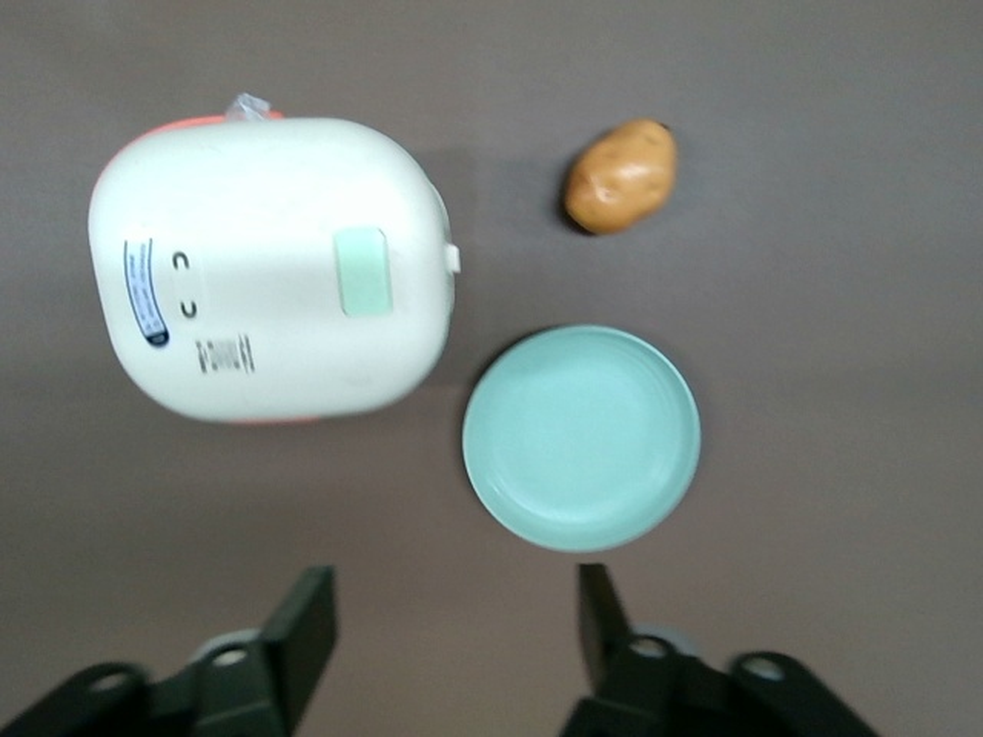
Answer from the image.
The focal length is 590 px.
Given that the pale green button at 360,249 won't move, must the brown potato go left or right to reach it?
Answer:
left
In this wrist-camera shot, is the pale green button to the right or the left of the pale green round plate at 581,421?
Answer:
left
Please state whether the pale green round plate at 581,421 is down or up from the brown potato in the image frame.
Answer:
down
